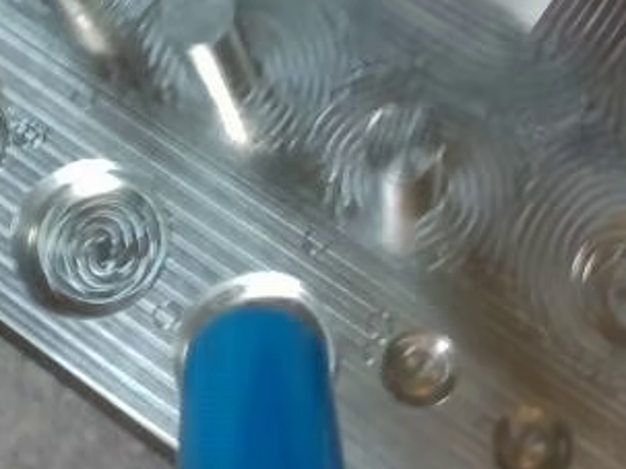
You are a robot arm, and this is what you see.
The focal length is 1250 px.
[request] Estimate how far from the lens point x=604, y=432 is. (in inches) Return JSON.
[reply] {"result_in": 11.8}
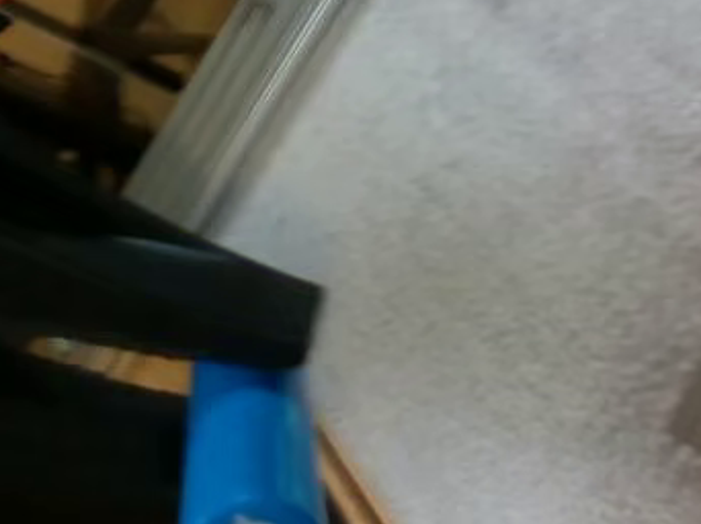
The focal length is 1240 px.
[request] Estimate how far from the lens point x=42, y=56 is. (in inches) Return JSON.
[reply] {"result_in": 92.4}
